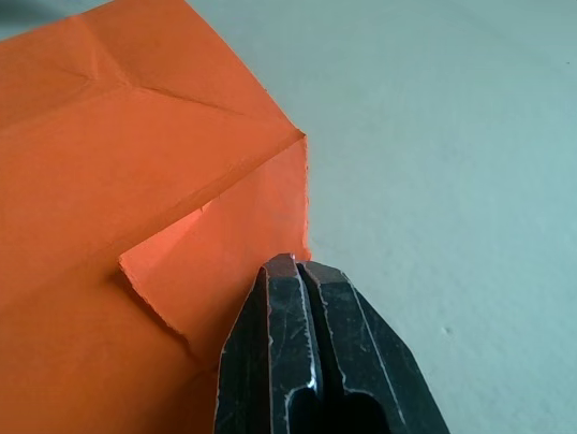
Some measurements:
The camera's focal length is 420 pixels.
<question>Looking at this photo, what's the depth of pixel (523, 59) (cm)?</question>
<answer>18.2</answer>
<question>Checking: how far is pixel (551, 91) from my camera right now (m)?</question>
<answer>0.170</answer>
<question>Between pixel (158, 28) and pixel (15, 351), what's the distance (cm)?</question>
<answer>12.0</answer>
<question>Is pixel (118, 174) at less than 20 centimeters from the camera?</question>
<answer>Yes</answer>
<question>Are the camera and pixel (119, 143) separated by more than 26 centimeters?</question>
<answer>No</answer>
